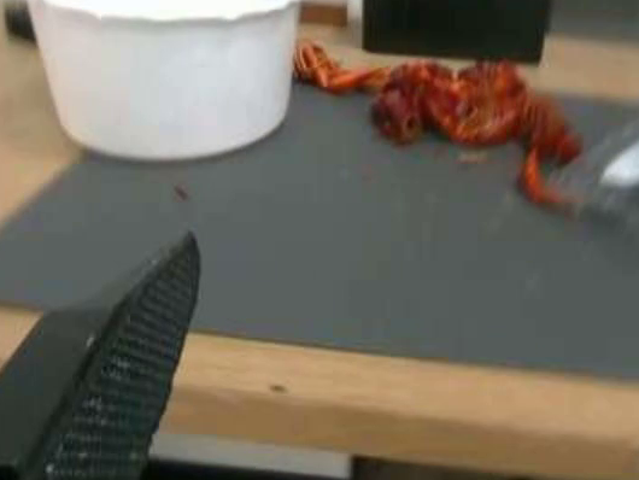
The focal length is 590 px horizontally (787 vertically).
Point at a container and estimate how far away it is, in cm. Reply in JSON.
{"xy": [168, 45], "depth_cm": 39.6}
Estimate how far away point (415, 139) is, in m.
0.51
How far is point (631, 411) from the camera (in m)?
0.28
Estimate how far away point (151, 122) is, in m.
0.42
